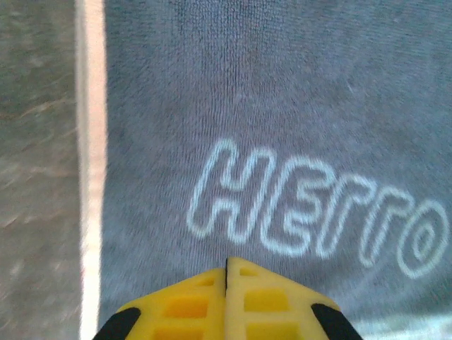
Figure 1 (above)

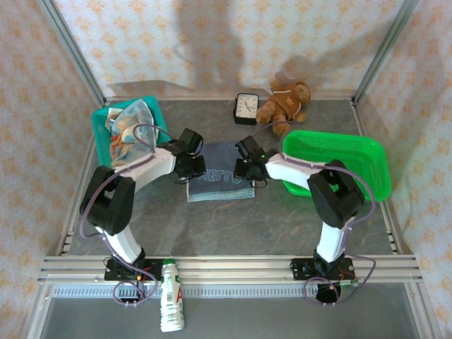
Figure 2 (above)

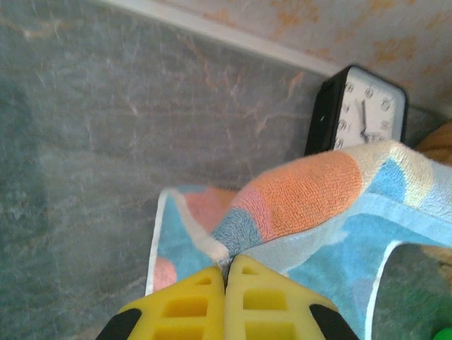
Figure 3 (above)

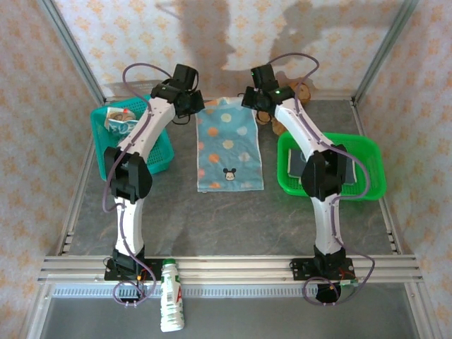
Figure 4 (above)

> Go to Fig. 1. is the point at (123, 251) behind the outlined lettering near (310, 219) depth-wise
no
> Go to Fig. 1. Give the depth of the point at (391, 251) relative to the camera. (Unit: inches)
About 6.9 in from the camera.
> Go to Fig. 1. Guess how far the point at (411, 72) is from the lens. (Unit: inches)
5.9 in.
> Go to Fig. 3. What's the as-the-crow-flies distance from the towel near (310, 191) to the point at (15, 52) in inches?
Approximately 11.4 in.
